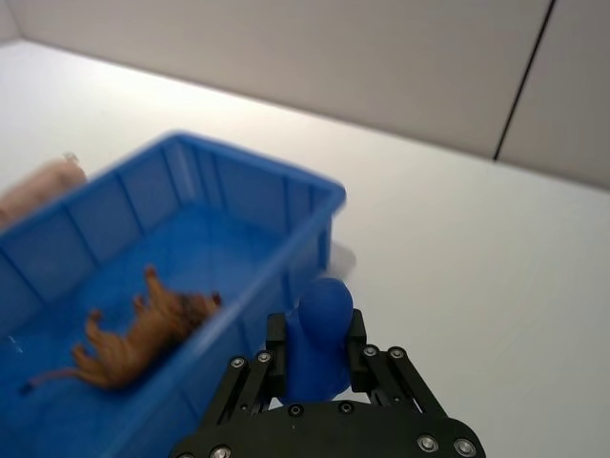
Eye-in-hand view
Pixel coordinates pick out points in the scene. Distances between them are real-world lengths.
The distance of the spot at pixel column 63, row 329 from the spot at pixel column 359, row 88 is about 40 cm.
Comparing the spot at pixel column 359, row 88 with the spot at pixel column 584, row 136, the nearer to the camera is the spot at pixel column 584, row 136.
Judging by eye, the spot at pixel column 321, row 273 is 30 cm from the camera.
The distance between the camera and the spot at pixel column 163, row 308 comes out to 24 cm.
Measured from the camera, the spot at pixel column 63, row 329 is 27 cm away.
Straight-line distance, the spot at pixel column 163, row 308 to the spot at pixel column 110, row 218: 11 cm.
